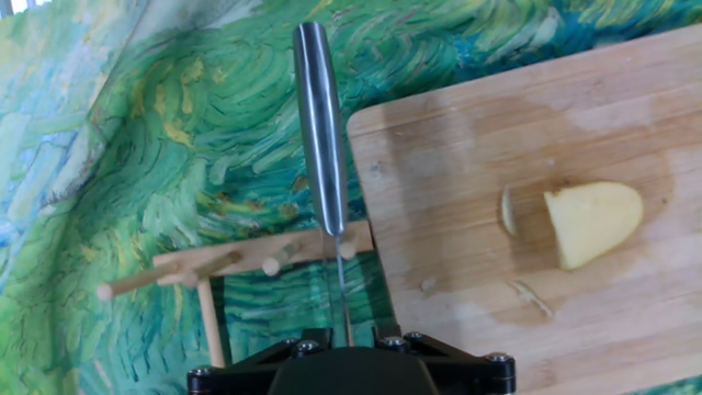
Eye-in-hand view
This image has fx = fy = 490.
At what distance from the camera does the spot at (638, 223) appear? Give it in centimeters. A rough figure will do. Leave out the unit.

34

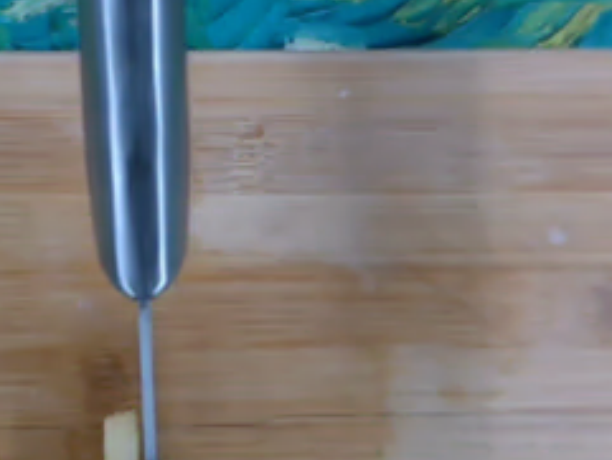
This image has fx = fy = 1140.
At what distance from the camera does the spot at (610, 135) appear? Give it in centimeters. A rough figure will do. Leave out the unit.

32

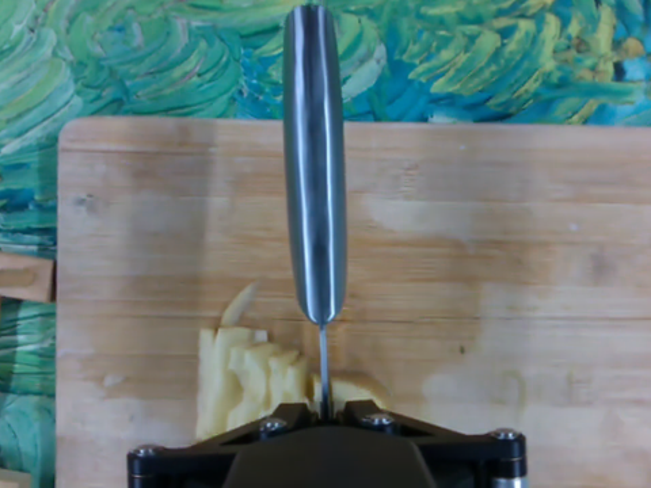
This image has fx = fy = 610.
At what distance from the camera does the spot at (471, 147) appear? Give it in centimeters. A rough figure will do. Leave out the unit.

31

